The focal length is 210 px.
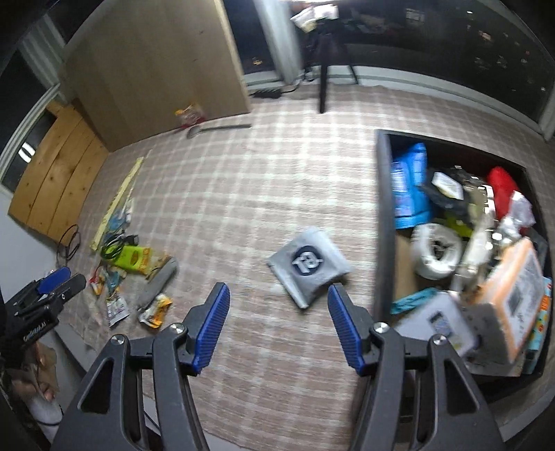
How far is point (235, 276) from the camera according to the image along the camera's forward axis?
0.838ft

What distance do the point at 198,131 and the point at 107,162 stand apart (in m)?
0.398

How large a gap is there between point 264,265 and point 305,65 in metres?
0.444

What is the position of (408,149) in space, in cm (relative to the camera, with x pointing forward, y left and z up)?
(23.8, -18.0, 11.2)

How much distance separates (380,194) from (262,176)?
167mm

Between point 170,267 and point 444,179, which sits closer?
point 444,179

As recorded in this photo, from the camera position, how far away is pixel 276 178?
300 mm

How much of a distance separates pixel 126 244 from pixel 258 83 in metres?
0.456

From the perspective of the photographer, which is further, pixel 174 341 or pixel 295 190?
pixel 295 190

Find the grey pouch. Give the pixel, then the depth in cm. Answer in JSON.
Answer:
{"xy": [309, 265], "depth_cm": 22.9}

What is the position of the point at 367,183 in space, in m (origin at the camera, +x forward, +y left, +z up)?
(0.264, -0.121, 0.065)

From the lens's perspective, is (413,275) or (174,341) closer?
(174,341)

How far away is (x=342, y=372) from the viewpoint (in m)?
0.184

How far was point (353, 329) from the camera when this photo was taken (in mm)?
75

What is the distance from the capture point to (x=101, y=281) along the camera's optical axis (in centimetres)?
30.3

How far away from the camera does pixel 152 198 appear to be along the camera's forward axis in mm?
353

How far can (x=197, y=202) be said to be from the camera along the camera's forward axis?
319mm

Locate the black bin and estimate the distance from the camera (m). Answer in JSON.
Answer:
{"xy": [382, 222], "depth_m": 0.210}

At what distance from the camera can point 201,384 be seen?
207 millimetres
